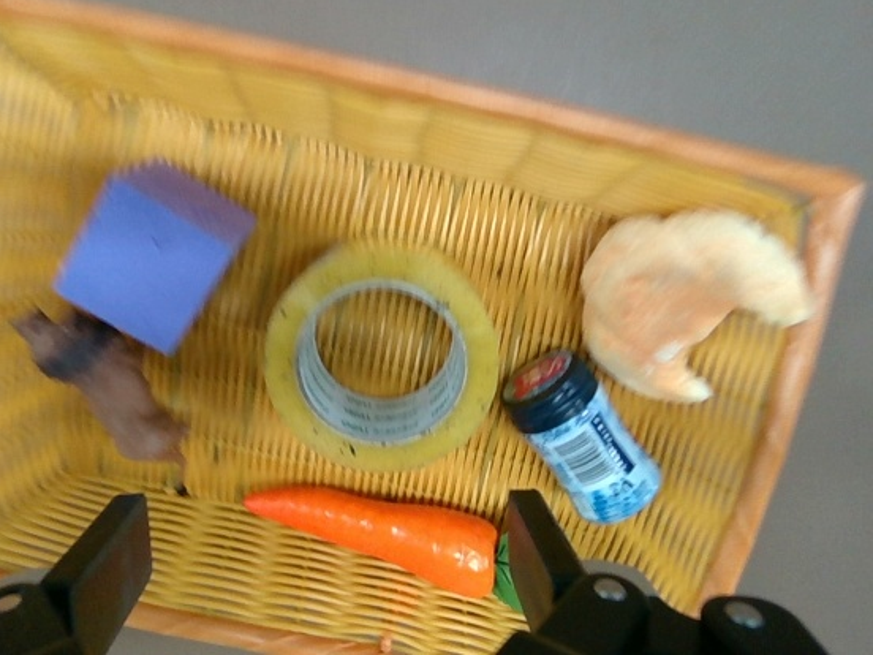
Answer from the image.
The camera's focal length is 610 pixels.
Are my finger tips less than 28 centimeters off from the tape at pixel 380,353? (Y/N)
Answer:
Y.
